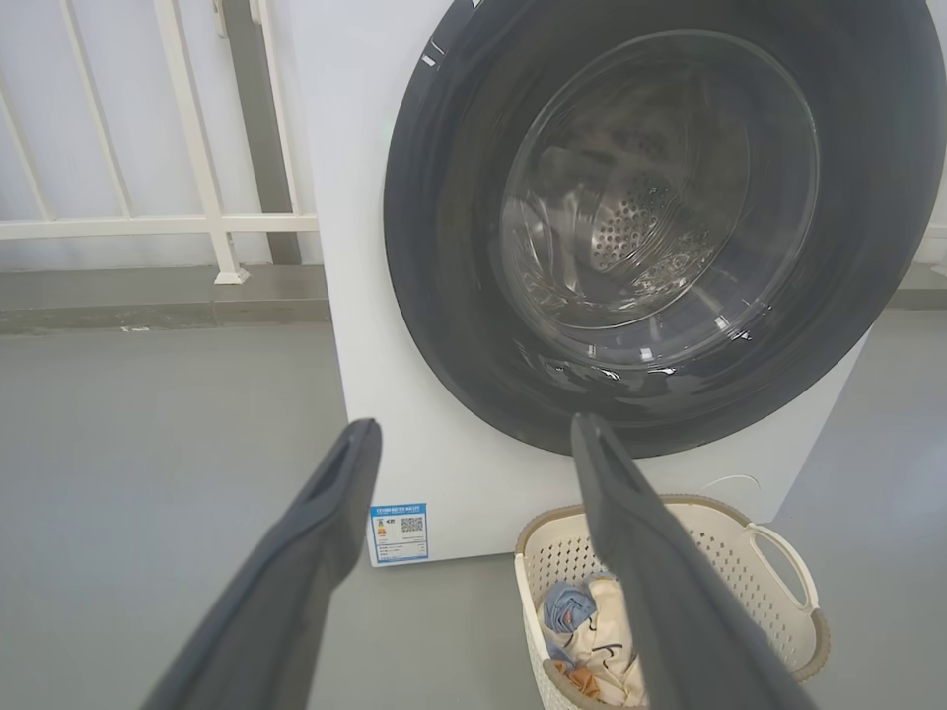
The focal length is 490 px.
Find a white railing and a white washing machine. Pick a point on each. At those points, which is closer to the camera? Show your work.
White railing: pixel (211, 223), depth ≈ 105.1 cm
White washing machine: pixel (628, 176), depth ≈ 46.1 cm
Depths: 46.1 < 105.1
Closer: white washing machine
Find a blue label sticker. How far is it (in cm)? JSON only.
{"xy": [396, 521], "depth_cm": 57.4}
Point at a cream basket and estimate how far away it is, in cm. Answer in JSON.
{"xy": [553, 543], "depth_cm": 57.2}
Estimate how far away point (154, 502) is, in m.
0.703
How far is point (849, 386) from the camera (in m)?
1.031
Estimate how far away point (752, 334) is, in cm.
48.8
